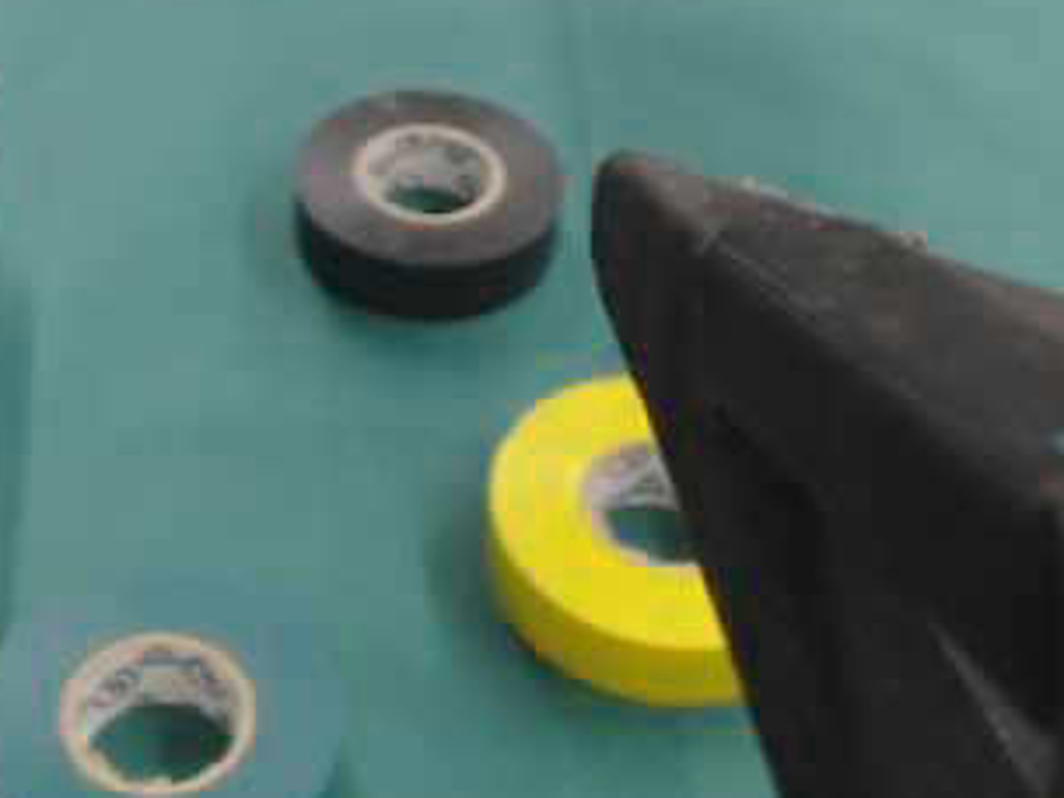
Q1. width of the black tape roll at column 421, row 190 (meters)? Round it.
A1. Roughly 0.06 m

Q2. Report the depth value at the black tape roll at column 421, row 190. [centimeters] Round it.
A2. Roughly 57 cm

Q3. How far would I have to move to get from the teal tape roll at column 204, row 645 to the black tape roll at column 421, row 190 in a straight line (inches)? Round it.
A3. Roughly 6 in

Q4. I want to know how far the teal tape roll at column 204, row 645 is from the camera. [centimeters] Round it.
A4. Roughly 45 cm

